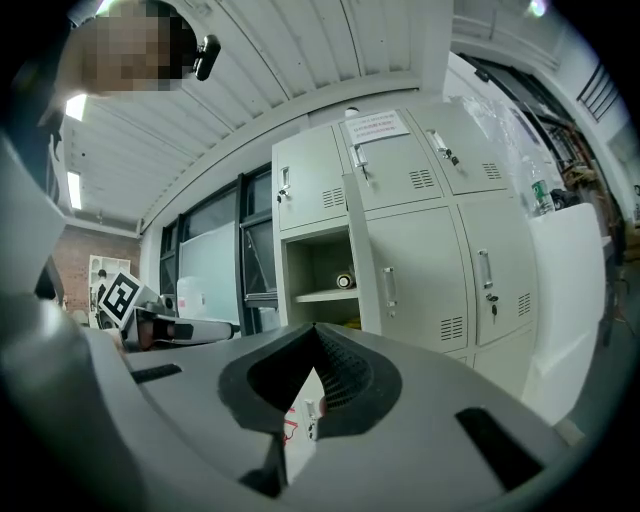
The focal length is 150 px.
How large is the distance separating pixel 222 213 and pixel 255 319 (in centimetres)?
150.9

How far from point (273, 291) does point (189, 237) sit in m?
2.046

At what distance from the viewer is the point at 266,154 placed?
1.500 m

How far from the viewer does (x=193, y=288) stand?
3.693 feet

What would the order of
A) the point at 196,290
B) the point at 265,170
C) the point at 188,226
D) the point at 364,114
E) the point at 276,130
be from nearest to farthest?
1. the point at 364,114
2. the point at 196,290
3. the point at 276,130
4. the point at 265,170
5. the point at 188,226

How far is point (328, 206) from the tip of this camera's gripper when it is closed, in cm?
42.6

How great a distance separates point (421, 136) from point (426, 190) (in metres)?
0.228

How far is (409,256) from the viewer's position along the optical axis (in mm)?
382

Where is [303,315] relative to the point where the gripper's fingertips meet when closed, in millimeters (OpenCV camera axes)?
(-52, 203, 464)

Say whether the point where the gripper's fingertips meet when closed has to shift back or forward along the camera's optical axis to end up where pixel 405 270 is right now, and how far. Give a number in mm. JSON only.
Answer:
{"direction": "forward", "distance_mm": 274}

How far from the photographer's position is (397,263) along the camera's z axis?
15.39 inches

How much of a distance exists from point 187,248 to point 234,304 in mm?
1561

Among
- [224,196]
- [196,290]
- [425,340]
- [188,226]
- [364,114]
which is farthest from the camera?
[188,226]

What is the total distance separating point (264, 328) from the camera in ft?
4.984

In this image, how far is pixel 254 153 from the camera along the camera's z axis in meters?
1.458

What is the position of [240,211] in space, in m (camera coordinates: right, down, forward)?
(-0.899, -0.459, 1.606)

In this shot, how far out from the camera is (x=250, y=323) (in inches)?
55.80

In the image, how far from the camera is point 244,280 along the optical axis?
1460mm

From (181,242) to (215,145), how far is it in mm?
1876

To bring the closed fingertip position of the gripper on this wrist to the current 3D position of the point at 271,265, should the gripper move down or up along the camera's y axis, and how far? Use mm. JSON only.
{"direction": "down", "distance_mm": 96}

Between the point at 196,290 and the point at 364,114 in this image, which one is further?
the point at 196,290

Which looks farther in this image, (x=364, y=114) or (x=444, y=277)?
(x=364, y=114)

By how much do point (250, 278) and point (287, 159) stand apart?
51.09 inches

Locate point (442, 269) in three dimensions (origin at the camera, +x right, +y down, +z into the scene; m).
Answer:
(0.341, 0.051, 0.345)

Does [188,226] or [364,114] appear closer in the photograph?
[364,114]

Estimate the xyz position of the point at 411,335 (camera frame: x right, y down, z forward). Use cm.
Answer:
(26.0, 23.6, 35.0)

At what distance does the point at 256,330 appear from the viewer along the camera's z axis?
145.4 centimetres
